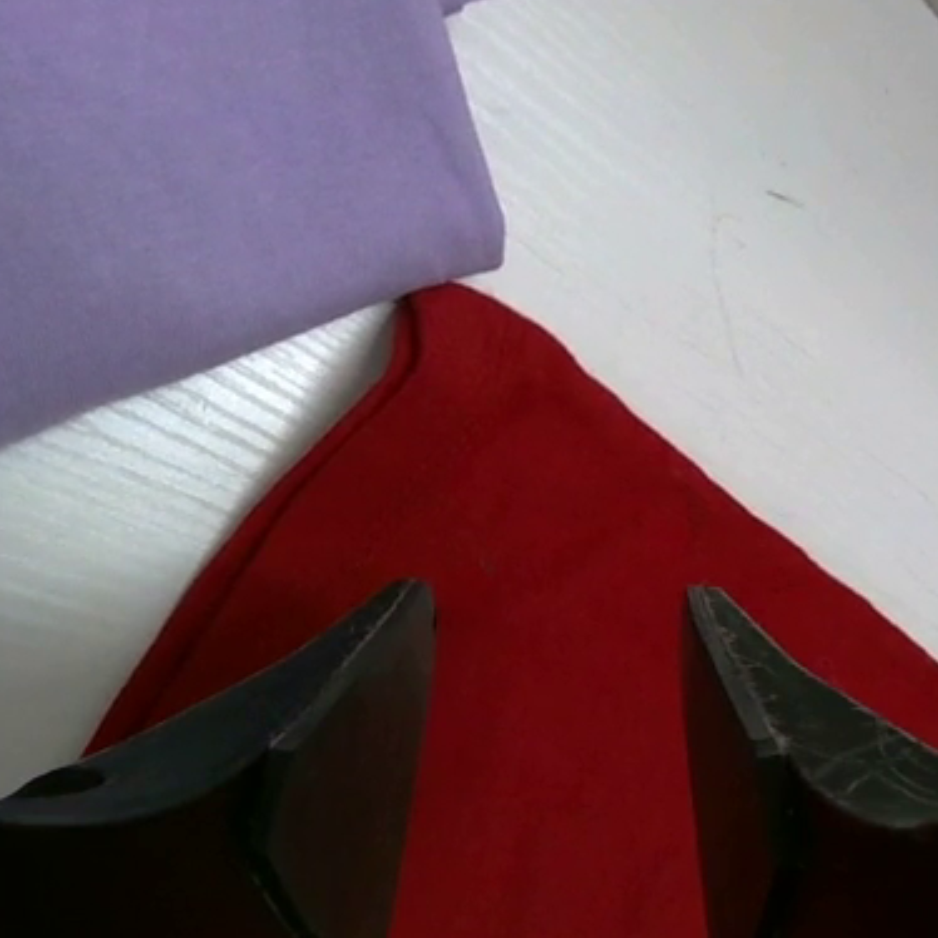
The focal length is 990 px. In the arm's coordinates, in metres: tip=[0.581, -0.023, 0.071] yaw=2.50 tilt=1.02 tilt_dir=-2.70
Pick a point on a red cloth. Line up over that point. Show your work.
Red cloth: at (487, 475)
Spot straight below the gripper: (393, 574)
Offset right in the image ≈ 0.021 m
Offset up in the image ≈ 0.019 m
Image right, in the arm's axes = (cos(yaw), sin(yaw)) = (cos(2.50), sin(2.50)) = (-0.801, 0.598)
Image up, in the arm's axes = (-sin(yaw), cos(yaw)) = (-0.598, -0.801)
Move = offset right · image right + offset up · image up = 0.021 · (-0.801, 0.598) + 0.019 · (-0.598, -0.801) = (-0.028, -0.003) m
New position = tip + move = (0.581, -0.023) + (-0.028, -0.003) = (0.553, -0.026) m
Length of the move = √((-0.028)² + (-0.003)²) = 0.028 m
Lined up before moving (within 0.02 m)? 0.028 ≥ 0.02, so no
